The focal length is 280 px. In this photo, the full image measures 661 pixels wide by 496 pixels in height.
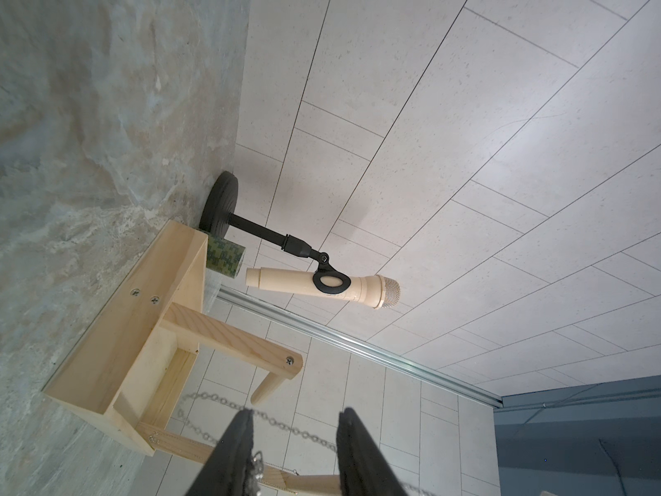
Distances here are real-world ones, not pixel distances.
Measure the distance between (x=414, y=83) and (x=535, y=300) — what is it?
0.463m

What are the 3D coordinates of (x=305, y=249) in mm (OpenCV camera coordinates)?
(-40, 4, 399)

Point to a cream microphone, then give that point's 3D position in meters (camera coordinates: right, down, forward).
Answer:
(288, 281), at (-0.062, 0.045, 0.384)

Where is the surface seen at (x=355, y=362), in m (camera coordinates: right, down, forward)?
(0.070, 0.323, 0.834)

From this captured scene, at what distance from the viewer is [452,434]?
875mm

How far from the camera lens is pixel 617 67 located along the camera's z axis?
32.3 cm

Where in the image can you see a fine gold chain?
(213, 398)

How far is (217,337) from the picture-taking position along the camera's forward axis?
7.90 inches

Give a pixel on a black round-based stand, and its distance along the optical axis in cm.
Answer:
[219,205], 32.8 cm

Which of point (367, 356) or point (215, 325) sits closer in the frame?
point (215, 325)

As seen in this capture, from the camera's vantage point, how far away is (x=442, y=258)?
1.770 feet

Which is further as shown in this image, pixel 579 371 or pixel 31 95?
pixel 579 371

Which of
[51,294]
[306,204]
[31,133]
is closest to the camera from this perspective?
[31,133]

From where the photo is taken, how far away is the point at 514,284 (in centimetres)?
55.9

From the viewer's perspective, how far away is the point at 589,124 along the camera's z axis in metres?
0.359

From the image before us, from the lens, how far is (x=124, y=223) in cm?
16.5

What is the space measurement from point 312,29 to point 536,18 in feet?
0.718

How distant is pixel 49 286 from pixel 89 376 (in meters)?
0.064

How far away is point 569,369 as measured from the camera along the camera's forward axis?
0.744m

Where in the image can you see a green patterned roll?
(225, 257)

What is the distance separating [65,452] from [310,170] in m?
0.409
